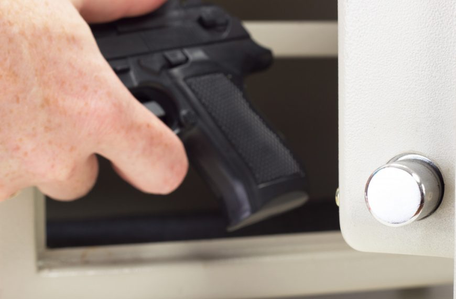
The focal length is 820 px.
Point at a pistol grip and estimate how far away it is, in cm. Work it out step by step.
Location: (242, 153)
Endpoints: (198, 76), (275, 213)
Size in pixels = sqrt((275 - 198)^2 + (213 - 76)^2) = 157 px
True size: about 9.9 cm
Distance = focal length * true size / size in pixels = 820 * 9.9 / 157 = 51.7 cm
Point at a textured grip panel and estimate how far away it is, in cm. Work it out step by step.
Location: (244, 128)
Endpoints: (200, 76), (285, 176)
Size in pixels = sqrt((285 - 200)^2 + (176 - 76)^2) = 131 px
True size: about 8.4 cm
Distance = focal length * true size / size in pixels = 820 * 8.4 / 131 = 52.6 cm
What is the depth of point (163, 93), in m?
0.519
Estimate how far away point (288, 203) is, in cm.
52.3
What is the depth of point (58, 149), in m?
0.409
